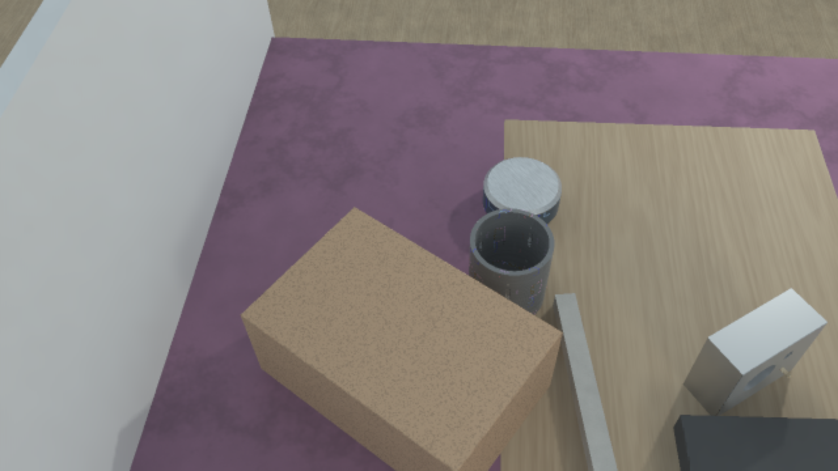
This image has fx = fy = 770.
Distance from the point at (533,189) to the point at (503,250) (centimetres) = 8.4 cm
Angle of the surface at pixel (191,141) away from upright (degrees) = 0°
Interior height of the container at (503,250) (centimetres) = 8.1 cm
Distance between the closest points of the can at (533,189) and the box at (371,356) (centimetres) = 12.9 cm
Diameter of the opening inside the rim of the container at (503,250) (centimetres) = 7.0 cm
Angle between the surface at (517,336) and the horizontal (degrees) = 0°
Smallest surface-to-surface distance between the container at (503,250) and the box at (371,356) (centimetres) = 2.4 cm
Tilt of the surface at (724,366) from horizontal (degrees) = 89°
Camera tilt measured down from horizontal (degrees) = 52°
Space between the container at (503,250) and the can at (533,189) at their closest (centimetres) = 3.8 cm
